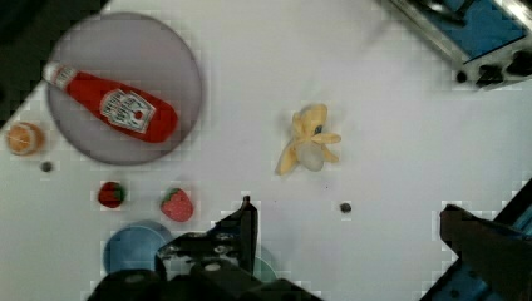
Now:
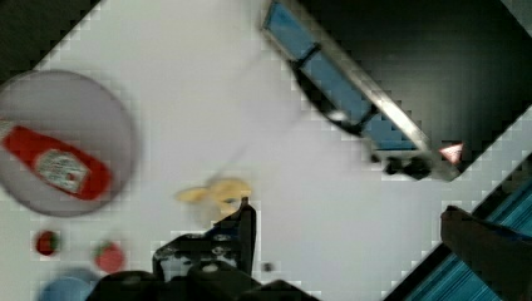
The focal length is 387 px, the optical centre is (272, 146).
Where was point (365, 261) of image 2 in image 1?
out of view
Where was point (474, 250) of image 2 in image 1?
on the gripper
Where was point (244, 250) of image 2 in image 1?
on the gripper
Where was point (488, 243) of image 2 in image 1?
on the gripper
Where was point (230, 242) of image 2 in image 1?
on the gripper
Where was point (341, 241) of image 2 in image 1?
out of view
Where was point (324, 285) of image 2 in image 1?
out of view
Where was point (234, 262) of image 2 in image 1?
on the gripper
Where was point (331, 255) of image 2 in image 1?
out of view
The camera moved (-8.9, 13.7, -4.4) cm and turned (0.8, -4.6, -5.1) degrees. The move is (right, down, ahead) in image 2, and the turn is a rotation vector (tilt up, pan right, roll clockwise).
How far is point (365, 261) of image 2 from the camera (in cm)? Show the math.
Same point in image 1: out of view, so can't triangulate
Depth by eye ≈ 66.9 cm
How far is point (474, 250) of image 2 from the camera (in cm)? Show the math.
Same point in image 1: it moves with the camera, so can't triangulate
Depth by eye ≈ 14.4 cm
